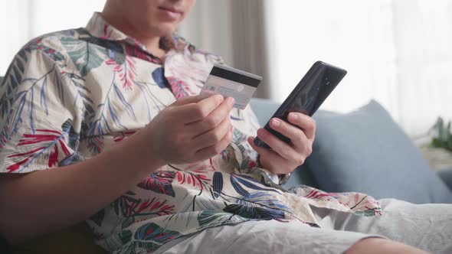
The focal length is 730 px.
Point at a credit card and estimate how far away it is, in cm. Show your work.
Location: (230, 84)
Opposite edges: (205, 81), (256, 88)
Size in pixels = sqrt((256 - 205)^2 + (88 - 81)^2) = 51 px
True size: about 7.4 cm
Depth = focal length * true size / size in pixels = 730 * 7.4 / 51 = 105.9 cm
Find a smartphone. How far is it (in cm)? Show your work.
Location: (307, 95)
Opposite edges: (257, 145), (335, 66)
Size in pixels = sqrt((335 - 257)^2 + (145 - 66)^2) = 111 px
True size: about 17.3 cm
Depth = focal length * true size / size in pixels = 730 * 17.3 / 111 = 113.8 cm
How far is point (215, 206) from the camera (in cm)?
106.2
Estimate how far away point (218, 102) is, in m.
1.04
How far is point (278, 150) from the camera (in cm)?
120.2
